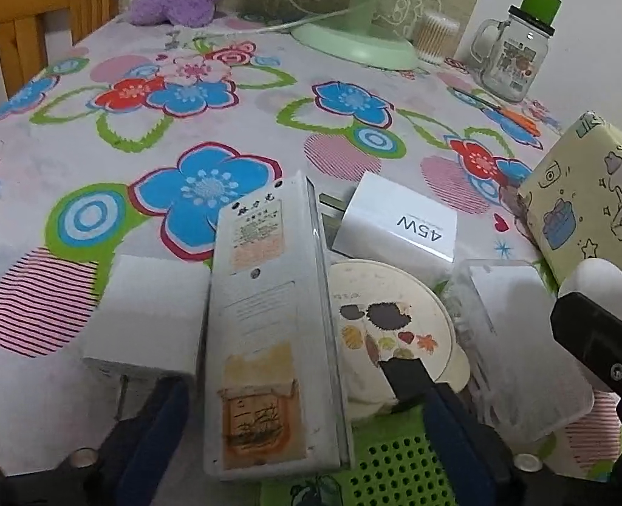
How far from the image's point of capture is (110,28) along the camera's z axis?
375mm

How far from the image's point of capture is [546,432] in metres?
0.116

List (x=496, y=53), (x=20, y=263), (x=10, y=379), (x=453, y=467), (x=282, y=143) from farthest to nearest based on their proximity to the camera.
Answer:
(x=496, y=53) > (x=282, y=143) > (x=20, y=263) > (x=10, y=379) > (x=453, y=467)

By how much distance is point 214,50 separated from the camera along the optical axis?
0.345m

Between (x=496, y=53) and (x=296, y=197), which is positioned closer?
(x=296, y=197)

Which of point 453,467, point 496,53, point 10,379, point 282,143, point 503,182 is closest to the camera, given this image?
point 453,467

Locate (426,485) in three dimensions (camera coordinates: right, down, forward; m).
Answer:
(0.042, 0.082, 0.111)

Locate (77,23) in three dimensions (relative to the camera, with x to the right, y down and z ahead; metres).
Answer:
(-0.346, -0.356, 0.403)

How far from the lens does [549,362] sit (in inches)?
5.21

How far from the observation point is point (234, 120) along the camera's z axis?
25.2 cm

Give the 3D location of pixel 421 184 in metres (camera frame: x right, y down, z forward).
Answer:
(0.075, -0.047, 0.246)

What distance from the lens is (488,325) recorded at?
140 millimetres

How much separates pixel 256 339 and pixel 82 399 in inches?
2.86

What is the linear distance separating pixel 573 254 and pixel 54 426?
28.2 cm

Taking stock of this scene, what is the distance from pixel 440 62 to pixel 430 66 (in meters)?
0.047

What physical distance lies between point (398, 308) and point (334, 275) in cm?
3.1

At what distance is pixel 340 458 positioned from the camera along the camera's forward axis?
8.9 centimetres

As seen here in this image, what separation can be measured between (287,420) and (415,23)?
24.38 inches

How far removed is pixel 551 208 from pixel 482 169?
0.277 feet

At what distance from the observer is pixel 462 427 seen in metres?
0.082

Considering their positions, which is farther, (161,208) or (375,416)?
(161,208)

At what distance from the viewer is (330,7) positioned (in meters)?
0.490

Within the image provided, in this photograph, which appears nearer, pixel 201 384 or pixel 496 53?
pixel 201 384
